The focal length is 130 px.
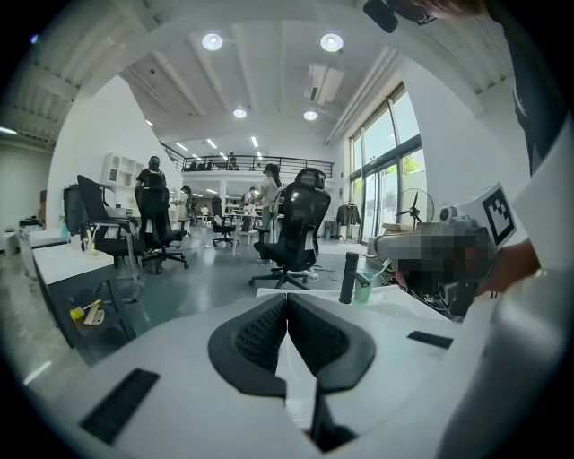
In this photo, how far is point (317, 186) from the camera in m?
1.104

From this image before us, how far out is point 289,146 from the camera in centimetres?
636.8

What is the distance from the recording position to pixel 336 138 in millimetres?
5939

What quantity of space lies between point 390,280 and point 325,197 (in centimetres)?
155.5

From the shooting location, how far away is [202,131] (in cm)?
553.2

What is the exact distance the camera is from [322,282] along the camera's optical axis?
5.498 feet

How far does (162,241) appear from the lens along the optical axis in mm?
1327

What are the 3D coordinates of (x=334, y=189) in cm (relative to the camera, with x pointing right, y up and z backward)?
(246.1, 202.9, -669.7)

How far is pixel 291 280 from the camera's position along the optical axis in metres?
1.372

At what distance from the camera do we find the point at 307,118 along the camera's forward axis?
5009mm

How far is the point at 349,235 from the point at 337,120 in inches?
214.01

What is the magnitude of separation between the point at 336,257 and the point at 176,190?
541.2cm

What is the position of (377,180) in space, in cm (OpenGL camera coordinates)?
(301.3, 160.4, -391.6)

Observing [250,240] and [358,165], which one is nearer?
[250,240]

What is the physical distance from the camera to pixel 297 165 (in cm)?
651.1

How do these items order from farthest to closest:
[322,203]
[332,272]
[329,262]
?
[329,262], [332,272], [322,203]

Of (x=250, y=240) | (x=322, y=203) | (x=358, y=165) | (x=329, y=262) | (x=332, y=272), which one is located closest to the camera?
(x=322, y=203)

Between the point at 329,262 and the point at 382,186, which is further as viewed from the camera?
the point at 382,186

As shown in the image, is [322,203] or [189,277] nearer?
[322,203]

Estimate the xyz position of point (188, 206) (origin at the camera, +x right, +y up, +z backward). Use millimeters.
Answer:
(-2729, 619, -3319)

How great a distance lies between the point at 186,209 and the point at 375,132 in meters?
6.666

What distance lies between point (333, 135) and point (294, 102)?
2.427 metres

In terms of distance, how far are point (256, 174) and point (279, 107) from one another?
3.302 metres
